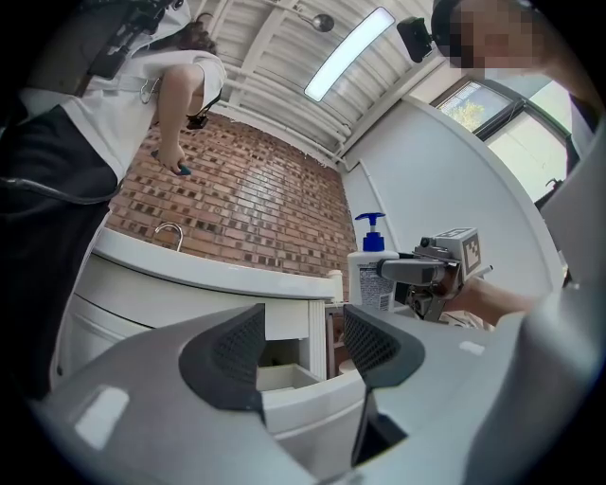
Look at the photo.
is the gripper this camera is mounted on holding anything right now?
No, its jaws are open with nothing between them.
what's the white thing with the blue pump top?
It's a pump bottle with a label on it.
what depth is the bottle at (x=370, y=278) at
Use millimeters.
Approximately 173 millimetres.
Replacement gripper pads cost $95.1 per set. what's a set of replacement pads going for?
$95.1 per set
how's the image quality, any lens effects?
Strong fisheye distortion with dark corners
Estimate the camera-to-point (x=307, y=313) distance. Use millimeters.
Approximately 355 millimetres.
